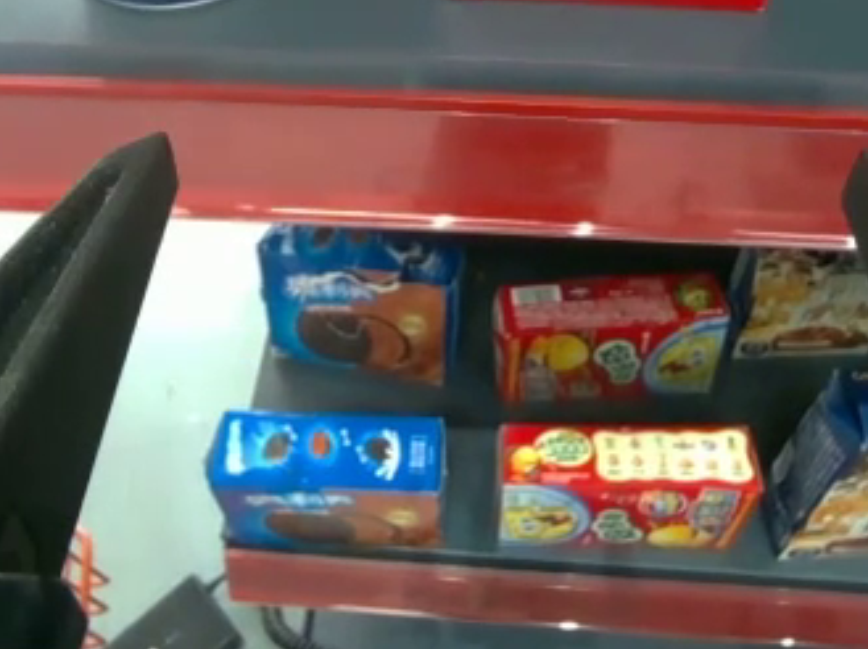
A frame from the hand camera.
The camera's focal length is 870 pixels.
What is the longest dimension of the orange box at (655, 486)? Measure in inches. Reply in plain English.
My estimate is 5.8 inches.
